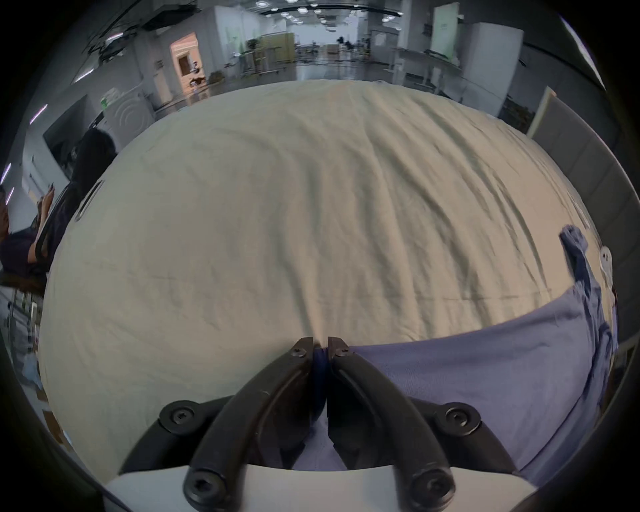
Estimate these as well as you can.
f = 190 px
Which has the lower depth value, the spot at column 475, row 226 or the spot at column 247, row 307?

The spot at column 247, row 307 is closer.

Give the depth of the spot at column 340, row 190 relative to the camera. In mm, please.

Roughly 182 mm from the viewpoint.

How far is the spot at column 247, row 307 to the spot at column 260, row 191 in mm?

Roughly 120 mm in a straight line.

How far from the camera would you say the spot at column 291, row 368 is in mm?

It's 73 mm away.

